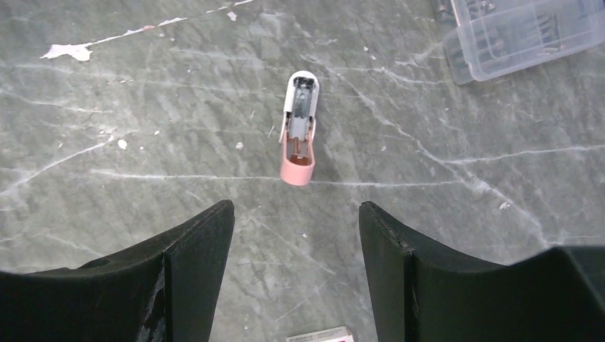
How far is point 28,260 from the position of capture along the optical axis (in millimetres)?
244

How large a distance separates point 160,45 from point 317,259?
9.06 inches

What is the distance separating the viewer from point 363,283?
289 millimetres

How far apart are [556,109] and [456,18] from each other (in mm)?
158

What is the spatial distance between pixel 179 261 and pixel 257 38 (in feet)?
0.755

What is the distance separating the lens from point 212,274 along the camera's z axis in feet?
0.390

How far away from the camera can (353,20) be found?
0.283 meters

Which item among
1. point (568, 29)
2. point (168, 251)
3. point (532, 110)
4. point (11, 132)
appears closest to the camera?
point (168, 251)

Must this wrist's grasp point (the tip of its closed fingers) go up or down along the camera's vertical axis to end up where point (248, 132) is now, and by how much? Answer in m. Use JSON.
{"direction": "up", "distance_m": 0.051}

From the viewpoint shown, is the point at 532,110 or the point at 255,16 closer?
the point at 255,16

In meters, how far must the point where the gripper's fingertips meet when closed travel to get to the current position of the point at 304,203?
0.130

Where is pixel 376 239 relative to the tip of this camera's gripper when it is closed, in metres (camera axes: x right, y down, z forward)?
(0.031, 0.007, -0.037)

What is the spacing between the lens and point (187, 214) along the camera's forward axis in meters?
0.263

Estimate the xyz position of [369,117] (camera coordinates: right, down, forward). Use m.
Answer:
(0.057, -0.048, 0.287)

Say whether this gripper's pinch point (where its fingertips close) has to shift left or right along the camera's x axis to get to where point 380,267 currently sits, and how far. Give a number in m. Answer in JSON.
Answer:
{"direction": "right", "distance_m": 0.031}

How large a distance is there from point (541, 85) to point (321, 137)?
23.8 cm

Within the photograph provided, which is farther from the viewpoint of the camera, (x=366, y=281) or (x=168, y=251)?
(x=366, y=281)

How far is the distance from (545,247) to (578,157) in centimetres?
10.2

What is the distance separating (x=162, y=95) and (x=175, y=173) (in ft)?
0.217

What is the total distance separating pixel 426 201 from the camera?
298mm

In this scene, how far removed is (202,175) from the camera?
26.5 centimetres

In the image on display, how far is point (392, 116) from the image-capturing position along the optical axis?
0.291 metres

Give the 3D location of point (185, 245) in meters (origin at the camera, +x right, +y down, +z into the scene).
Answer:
(-0.037, 0.023, 0.093)

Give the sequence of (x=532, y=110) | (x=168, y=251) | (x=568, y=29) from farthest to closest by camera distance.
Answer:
(x=532, y=110) > (x=568, y=29) > (x=168, y=251)

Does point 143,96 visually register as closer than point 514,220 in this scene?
Yes

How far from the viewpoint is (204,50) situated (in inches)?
10.35

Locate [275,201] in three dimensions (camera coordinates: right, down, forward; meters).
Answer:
(-0.029, 0.028, 0.275)
